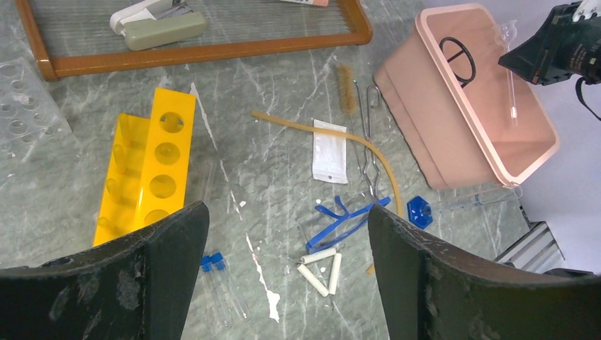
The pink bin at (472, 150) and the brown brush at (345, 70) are 23.6 centimeters apart.
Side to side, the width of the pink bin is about 22.0 centimeters.
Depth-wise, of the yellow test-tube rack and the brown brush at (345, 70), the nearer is the yellow test-tube rack.
